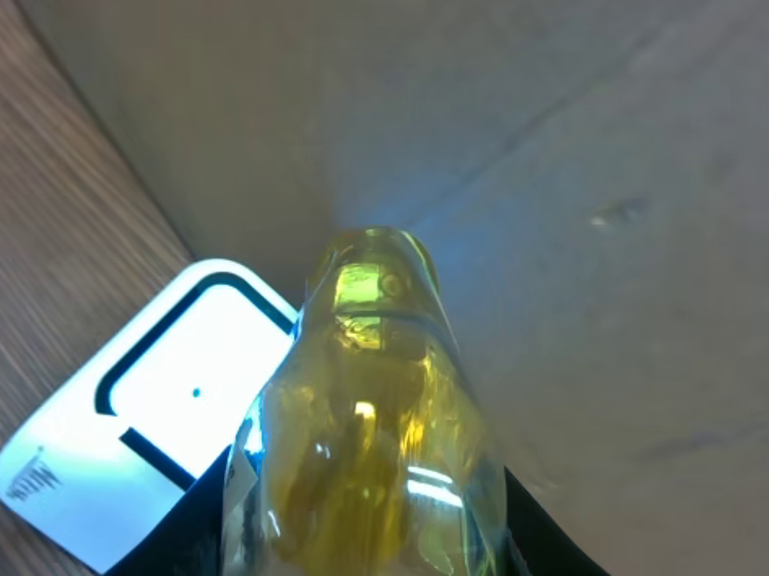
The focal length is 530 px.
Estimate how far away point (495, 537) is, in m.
0.070
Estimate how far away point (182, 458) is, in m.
0.210
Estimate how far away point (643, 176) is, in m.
0.189
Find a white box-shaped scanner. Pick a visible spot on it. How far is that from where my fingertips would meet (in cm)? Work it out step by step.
Where the fingertips would meet: pixel (373, 474), depth ≈ 9.5 cm
White box-shaped scanner: pixel (160, 405), depth ≈ 21.2 cm
Ahead = object depth - fingertip depth = 21.2 - 9.5 = 11.7 cm
Right of the fingertips ≈ -8.6 cm
Down from the fingertips ≈ 1.6 cm
Straight-line distance = √(ahead² + right² + down²) = √(11.7² + (-8.6)² + 1.6²) = 14.6 cm
